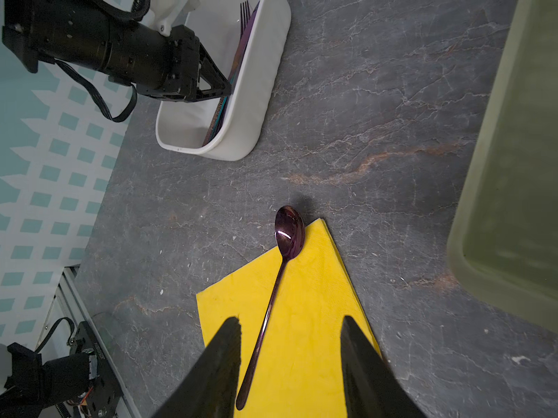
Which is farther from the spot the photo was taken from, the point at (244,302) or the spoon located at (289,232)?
The point at (244,302)
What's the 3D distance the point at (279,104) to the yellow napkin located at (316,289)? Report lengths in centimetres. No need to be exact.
22 centimetres
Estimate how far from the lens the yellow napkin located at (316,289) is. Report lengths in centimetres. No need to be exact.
23 centimetres
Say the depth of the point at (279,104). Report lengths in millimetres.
303 millimetres
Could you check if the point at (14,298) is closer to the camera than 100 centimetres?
Yes
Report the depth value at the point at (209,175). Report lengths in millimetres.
362 millimetres
